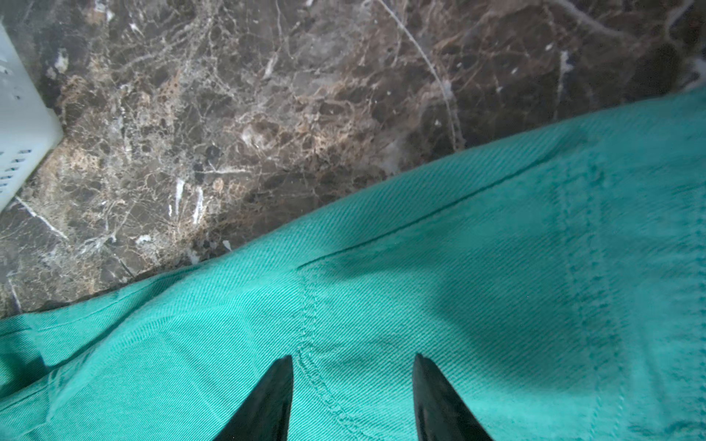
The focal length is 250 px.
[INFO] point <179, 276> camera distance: 16.8 centimetres.
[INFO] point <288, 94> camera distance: 13.9 centimetres.
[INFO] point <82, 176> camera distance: 20.0 centimetres.
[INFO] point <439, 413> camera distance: 6.7 centimetres.
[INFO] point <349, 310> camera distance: 13.4 centimetres.
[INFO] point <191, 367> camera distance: 17.4 centimetres.
